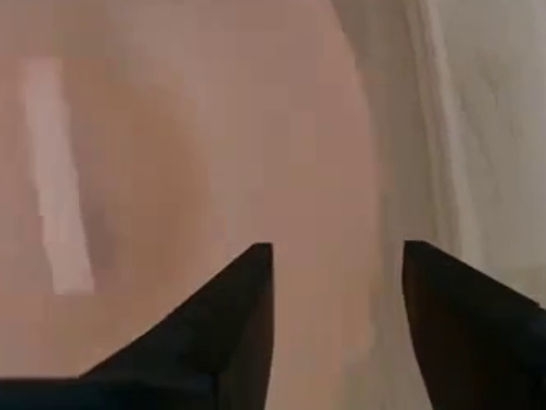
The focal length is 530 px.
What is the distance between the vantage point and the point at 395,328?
0.611ft

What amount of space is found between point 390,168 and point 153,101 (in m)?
0.084

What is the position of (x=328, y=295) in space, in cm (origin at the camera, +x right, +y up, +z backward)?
(1.9, -3.1, -18.3)

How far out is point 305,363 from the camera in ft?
0.599

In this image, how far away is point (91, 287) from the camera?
16.9 cm

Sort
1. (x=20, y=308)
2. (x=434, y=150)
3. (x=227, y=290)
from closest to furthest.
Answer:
(x=227, y=290) → (x=20, y=308) → (x=434, y=150)

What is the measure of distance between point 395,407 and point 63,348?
0.367ft

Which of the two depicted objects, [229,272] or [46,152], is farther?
[46,152]

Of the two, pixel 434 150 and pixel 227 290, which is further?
pixel 434 150

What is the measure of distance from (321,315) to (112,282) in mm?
69

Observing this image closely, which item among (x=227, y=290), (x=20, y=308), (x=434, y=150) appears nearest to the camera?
(x=227, y=290)

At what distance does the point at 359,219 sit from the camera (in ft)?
0.604

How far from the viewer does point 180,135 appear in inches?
6.89

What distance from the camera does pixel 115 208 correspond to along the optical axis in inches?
6.69

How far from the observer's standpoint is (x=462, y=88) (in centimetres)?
18.8

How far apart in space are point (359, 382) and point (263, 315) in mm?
112

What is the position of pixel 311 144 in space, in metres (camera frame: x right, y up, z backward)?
(0.013, 0.021, -0.181)

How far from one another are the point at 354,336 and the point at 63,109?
4.78 inches

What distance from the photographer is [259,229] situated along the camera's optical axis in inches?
7.08

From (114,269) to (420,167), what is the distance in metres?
0.108

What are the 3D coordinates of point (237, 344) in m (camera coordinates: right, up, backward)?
(-0.004, -0.017, -0.066)

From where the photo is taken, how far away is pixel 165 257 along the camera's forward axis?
6.82 inches
